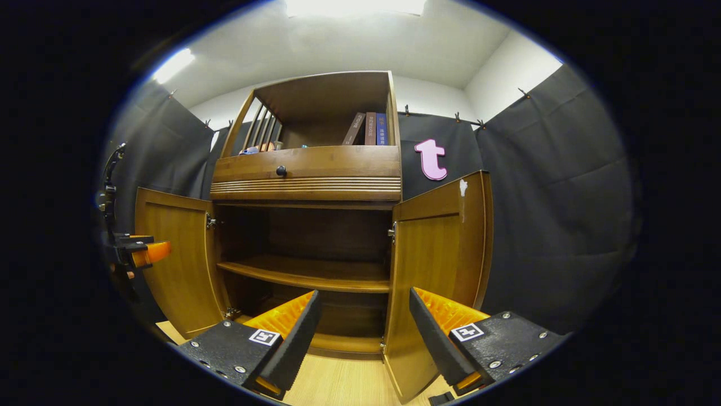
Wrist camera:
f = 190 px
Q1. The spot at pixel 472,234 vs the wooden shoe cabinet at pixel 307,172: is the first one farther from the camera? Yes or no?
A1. No

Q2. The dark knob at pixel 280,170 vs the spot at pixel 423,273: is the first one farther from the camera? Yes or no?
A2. Yes

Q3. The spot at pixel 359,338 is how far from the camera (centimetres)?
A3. 49.1 cm

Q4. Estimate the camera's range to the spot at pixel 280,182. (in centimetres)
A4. 40.4 cm

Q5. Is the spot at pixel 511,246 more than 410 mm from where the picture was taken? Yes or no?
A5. Yes

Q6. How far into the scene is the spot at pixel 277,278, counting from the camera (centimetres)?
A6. 40.7 cm

